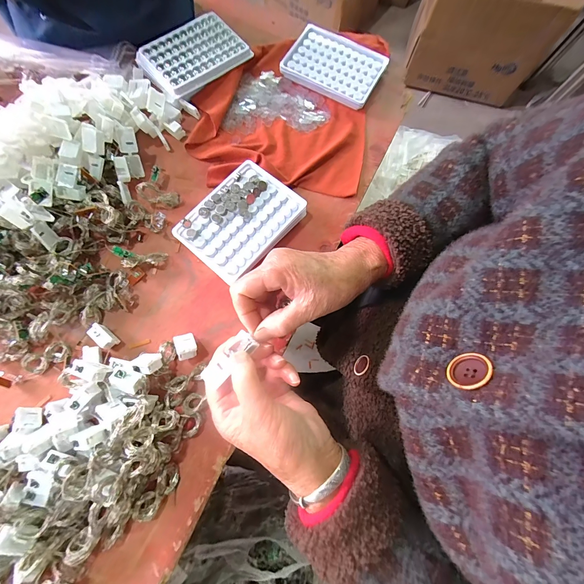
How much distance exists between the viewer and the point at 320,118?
15.78 inches

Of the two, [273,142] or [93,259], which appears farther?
[273,142]

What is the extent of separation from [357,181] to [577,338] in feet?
0.968

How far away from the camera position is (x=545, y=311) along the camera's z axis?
0.156 metres

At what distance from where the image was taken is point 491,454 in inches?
5.98

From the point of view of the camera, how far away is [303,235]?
1.171ft

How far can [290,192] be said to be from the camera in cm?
34.6

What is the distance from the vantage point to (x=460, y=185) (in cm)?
28.2

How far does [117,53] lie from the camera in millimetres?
379

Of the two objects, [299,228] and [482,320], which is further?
[299,228]

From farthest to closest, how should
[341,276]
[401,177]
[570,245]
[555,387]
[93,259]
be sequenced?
1. [401,177]
2. [93,259]
3. [341,276]
4. [570,245]
5. [555,387]

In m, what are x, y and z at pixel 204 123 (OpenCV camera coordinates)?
(-0.114, -0.219, 0.380)

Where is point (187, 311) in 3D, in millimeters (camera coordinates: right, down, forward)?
(-116, 22, 325)

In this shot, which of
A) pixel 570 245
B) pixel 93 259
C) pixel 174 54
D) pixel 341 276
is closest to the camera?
pixel 570 245

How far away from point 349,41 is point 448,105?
0.905m

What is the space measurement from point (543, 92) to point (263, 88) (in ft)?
4.867

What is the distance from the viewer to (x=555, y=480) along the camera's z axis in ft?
0.432

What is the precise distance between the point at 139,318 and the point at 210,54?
0.356 metres

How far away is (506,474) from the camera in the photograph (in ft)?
0.469

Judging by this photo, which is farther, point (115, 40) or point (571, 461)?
point (115, 40)

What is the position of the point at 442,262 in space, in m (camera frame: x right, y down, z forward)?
(0.124, -0.025, 0.241)

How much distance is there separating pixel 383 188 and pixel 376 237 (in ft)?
1.919

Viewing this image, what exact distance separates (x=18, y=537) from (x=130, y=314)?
0.649ft
